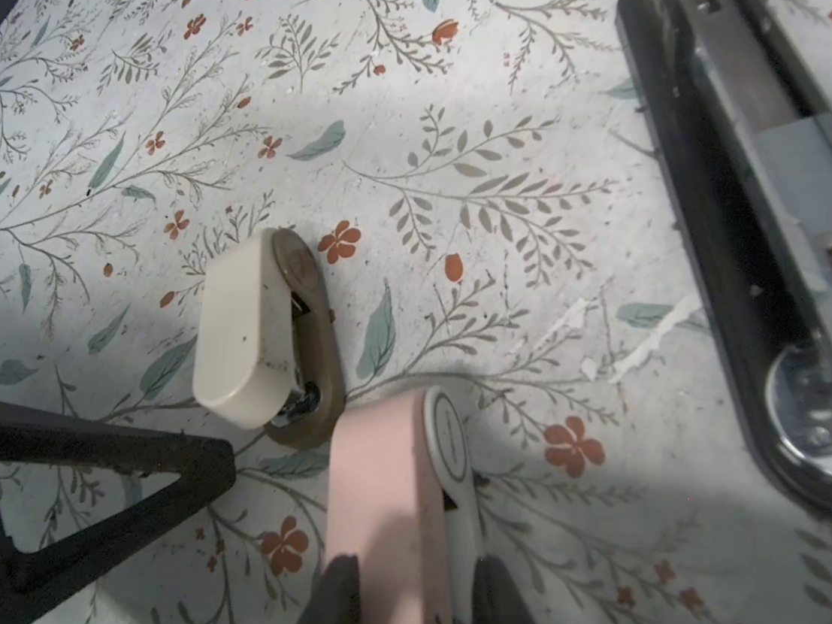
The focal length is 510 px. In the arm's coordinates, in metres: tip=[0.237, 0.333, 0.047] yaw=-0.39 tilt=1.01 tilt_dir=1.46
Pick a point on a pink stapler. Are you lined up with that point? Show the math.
Pink stapler: pixel (402, 479)
Going straight down, the gripper lands at: (415, 585)
Offset right in the image: about -0.004 m
Offset up in the image: about 0.019 m
Image right, in the arm's axes = (cos(yaw), sin(yaw)) = (cos(-0.39), sin(-0.39)) = (0.925, -0.380)
Image up, in the arm's axes = (-sin(yaw), cos(yaw)) = (0.380, 0.925)
Move = offset right * image right + offset up * image up = -0.004 * (0.925, -0.380) + 0.019 * (0.380, 0.925) = (0.004, 0.019) m
Goal = tip + move = (0.237, 0.333) + (0.004, 0.019) = (0.241, 0.352) m
Distance to move = sqrt(0.004^2 + 0.019^2) = 0.019 m
Lined up (within 0.02 m)? 0.019 < 0.02, so yes
